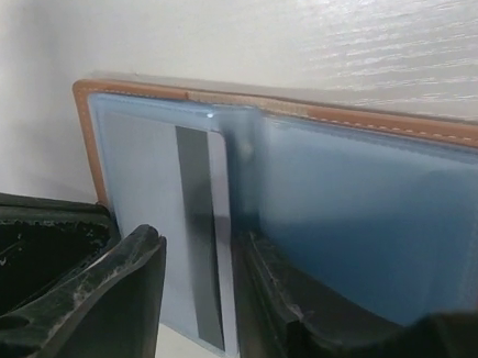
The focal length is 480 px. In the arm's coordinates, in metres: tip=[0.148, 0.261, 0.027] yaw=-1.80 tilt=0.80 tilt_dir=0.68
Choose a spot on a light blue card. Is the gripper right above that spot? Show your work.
Light blue card: at (157, 181)
Spot straight below the gripper: (211, 228)
Gap right in the picture ≈ -0.025 m
Gap up in the picture ≈ 0.010 m
Picture right, in the arm's axes = (cos(yaw), sin(yaw)) = (cos(-1.80), sin(-1.80)) = (-0.227, -0.974)
Picture up, in the arm's axes = (-sin(yaw), cos(yaw)) = (0.974, -0.227)
Move = gap right × picture right + gap up × picture up = -0.025 × (-0.227, -0.974) + 0.010 × (0.974, -0.227) = (0.015, 0.022) m
Target = tip + move = (0.148, 0.261) + (0.015, 0.022) = (0.163, 0.283) m
Length of the move = √(0.015² + 0.022²) = 0.027 m
Lined up (within 0.02 m)? 0.027 ≥ 0.02, so no
